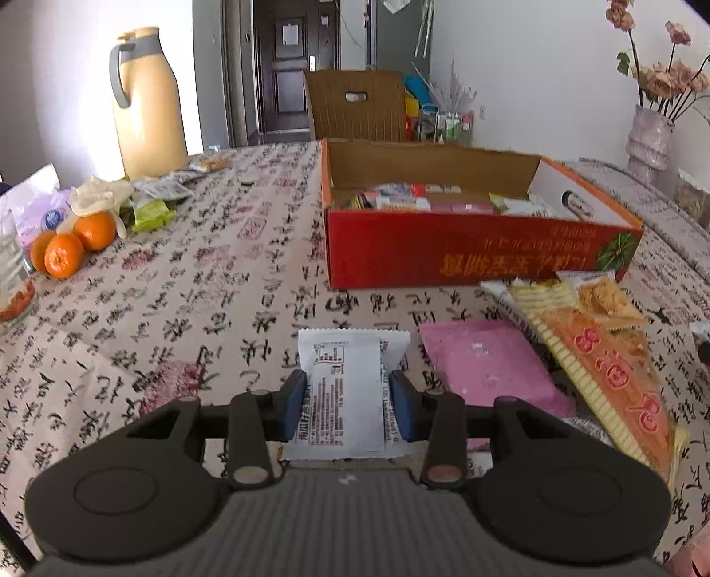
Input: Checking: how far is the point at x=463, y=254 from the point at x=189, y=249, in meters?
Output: approx. 0.26 meters
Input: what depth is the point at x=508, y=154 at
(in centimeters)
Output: approx. 40 centimeters
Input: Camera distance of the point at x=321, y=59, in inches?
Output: approx. 145 inches
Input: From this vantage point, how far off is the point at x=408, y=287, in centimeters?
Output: approx. 26 centimeters
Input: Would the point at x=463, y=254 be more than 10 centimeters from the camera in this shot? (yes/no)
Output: yes
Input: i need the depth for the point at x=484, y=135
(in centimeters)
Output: approx. 171 centimeters
